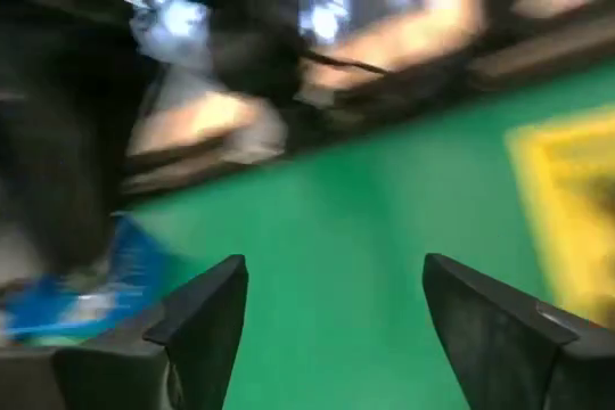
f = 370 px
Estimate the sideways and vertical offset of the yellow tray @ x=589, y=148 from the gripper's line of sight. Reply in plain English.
To point right at the yellow tray @ x=589, y=148, I need to shift 15.1 centimetres to the right and 1.7 centimetres up.
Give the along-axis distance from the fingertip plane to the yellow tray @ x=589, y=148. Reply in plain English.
Counting only the direction the gripper points, the yellow tray @ x=589, y=148 is ahead of the jaw tips by 10.7 centimetres.
